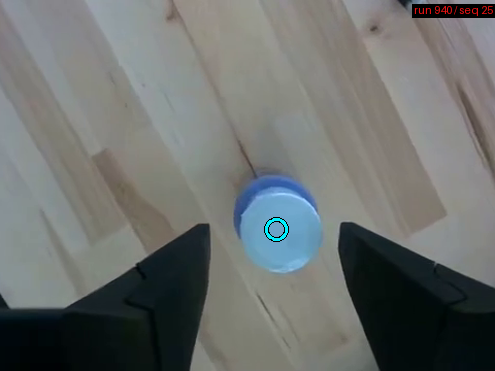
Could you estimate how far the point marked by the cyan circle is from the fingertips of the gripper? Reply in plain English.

The distance from the fingertips to the point marked by the cyan circle is 0.004m.

